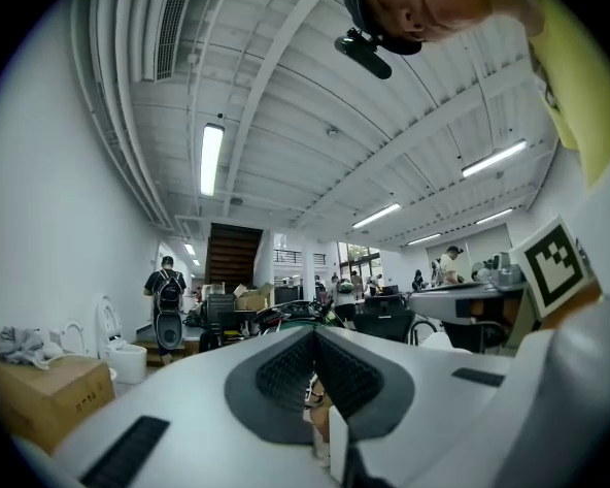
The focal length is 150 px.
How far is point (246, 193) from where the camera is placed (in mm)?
2647

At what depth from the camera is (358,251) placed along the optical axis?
4.787m

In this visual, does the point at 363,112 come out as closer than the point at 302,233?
Yes

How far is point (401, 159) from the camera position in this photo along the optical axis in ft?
6.354

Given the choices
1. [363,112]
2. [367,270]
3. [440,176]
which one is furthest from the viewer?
[367,270]

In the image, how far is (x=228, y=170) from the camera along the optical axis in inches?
81.08

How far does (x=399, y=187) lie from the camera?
2569mm

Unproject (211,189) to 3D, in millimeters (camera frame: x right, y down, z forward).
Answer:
(-1262, -748, 1885)

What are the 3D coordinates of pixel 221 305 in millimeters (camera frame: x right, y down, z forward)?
(-1675, 1217, 2751)

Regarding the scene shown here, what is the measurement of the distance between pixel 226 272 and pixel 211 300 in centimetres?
141.2

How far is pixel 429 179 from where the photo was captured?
226.8 cm

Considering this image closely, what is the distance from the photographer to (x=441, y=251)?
4169 millimetres

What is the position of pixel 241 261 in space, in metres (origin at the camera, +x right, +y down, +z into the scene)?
(-1.770, 0.481, 4.156)

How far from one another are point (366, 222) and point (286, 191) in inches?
68.16

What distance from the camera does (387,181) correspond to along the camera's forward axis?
242.7 centimetres

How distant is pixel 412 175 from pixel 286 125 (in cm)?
218.3

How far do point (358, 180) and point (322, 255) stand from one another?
2.811 meters

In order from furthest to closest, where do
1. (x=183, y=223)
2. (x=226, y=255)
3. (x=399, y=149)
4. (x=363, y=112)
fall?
(x=226, y=255) → (x=183, y=223) → (x=399, y=149) → (x=363, y=112)

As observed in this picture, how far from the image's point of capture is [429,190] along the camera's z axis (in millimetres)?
2574

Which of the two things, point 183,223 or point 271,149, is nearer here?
point 271,149

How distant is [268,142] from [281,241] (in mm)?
3684

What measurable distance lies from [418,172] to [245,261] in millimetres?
4448

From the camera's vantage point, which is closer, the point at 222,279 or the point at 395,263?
the point at 222,279
